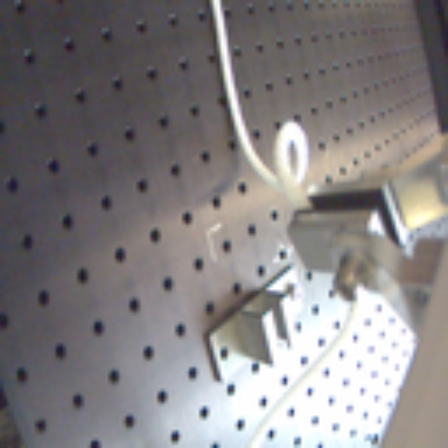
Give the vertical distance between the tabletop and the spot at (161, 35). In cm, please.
0 cm
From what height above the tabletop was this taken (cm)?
21 cm
